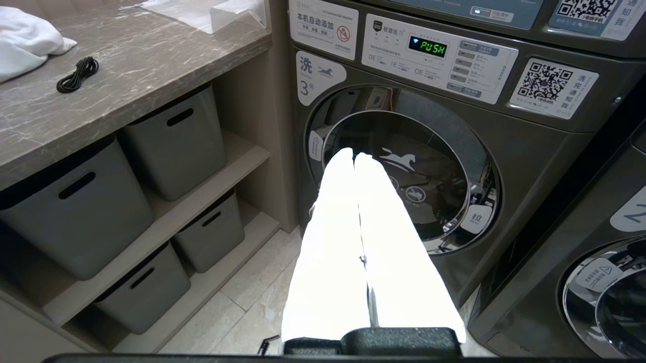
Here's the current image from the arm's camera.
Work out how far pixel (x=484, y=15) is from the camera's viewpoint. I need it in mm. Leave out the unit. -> 526
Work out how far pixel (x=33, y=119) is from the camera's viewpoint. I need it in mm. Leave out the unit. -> 559
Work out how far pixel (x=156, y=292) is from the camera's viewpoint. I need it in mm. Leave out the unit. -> 1058
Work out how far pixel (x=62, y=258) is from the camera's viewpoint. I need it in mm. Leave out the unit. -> 733
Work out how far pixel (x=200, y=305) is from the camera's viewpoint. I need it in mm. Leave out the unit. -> 1205
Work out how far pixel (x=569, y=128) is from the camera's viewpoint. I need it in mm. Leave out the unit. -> 573
